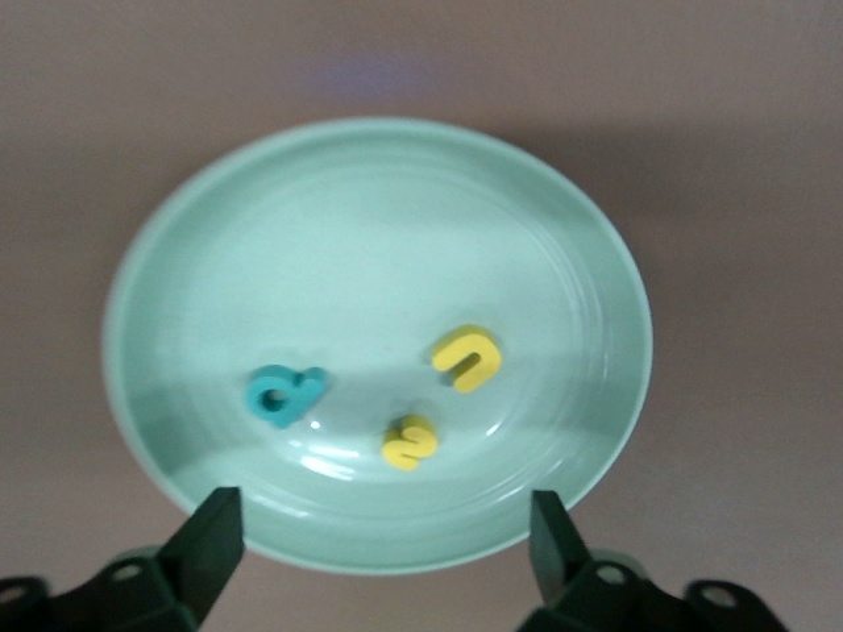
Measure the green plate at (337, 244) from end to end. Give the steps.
Actual size ≈ 19.3 cm
Opposite edges: (104, 346), (651, 346)
Size in pixels = 651 - 104 = 547 px
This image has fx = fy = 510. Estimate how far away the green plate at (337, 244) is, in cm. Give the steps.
Depth = focal length * actual size / size in pixels = 510 * 19.3 / 547 = 18.0 cm
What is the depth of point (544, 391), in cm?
21.5
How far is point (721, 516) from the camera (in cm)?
26.7
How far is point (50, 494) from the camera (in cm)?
24.0
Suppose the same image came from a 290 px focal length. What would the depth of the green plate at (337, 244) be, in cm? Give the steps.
Depth = focal length * actual size / size in pixels = 290 * 19.3 / 547 = 10.2 cm
